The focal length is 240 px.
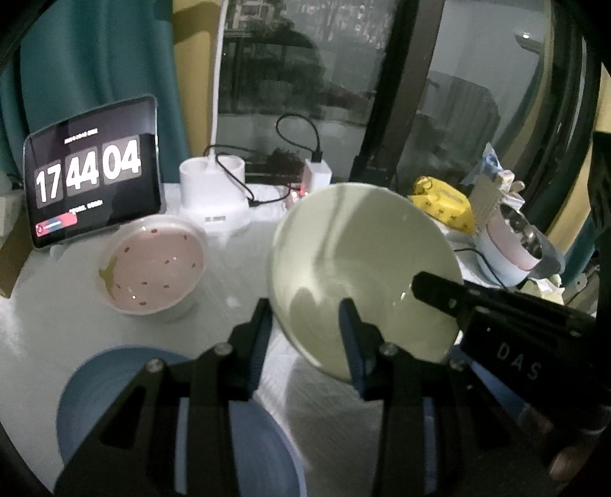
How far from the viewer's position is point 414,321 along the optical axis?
0.462 feet

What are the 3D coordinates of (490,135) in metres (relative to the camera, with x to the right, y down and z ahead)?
(0.591, -0.350, 0.502)

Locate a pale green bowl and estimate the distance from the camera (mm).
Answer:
(363, 264), 179 mm

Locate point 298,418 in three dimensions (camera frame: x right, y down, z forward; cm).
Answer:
(-0.5, 14.1, 15.5)

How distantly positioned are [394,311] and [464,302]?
0.233 ft

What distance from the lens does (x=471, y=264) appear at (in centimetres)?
32.6

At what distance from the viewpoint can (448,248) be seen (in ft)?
0.440

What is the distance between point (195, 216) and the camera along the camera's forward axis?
0.958ft

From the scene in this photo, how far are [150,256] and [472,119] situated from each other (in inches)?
30.48

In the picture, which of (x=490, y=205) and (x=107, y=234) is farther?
(x=490, y=205)

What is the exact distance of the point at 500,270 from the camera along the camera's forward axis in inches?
10.24

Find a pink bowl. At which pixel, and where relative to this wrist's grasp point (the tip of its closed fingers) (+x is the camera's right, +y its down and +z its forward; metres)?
[153,264], offset (-0.169, -0.015, 0.094)

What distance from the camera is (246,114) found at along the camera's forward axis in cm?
41.0

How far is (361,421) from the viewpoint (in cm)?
15.7

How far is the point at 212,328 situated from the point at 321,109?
0.449 meters

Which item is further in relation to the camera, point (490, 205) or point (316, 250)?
point (490, 205)

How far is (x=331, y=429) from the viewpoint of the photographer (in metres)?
0.151

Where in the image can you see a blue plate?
(96, 386)

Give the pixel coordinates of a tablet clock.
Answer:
[92,172]

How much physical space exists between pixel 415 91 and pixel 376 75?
93 mm

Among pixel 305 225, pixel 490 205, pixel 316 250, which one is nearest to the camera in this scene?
pixel 305 225
